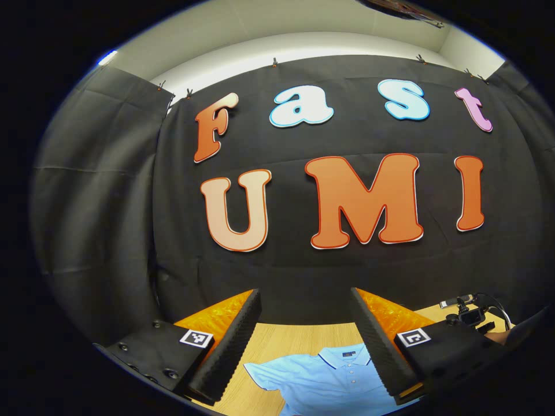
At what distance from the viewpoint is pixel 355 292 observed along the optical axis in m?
0.125

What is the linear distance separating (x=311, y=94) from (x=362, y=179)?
43.4 cm

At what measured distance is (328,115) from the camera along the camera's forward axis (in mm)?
558

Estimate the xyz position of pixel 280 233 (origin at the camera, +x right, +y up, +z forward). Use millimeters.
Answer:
(9, -93, 597)

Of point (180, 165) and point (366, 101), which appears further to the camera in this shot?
point (180, 165)

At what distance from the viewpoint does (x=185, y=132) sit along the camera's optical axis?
77.5cm

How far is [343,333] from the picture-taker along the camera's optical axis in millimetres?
495

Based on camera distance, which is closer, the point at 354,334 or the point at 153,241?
the point at 354,334

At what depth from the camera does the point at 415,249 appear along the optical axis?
0.468 meters

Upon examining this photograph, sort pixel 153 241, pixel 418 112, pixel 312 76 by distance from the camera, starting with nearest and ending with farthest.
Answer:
1. pixel 418 112
2. pixel 312 76
3. pixel 153 241

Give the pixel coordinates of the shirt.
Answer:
(327, 381)

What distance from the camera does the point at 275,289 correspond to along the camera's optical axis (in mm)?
614

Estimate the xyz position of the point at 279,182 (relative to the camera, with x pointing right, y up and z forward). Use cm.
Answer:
(0.6, 9.5, 59.5)

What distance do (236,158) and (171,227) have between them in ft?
1.433

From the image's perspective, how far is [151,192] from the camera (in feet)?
2.408

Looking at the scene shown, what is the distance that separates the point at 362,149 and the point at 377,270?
46.0 cm

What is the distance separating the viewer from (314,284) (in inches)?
22.74

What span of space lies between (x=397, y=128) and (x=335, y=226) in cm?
44.3
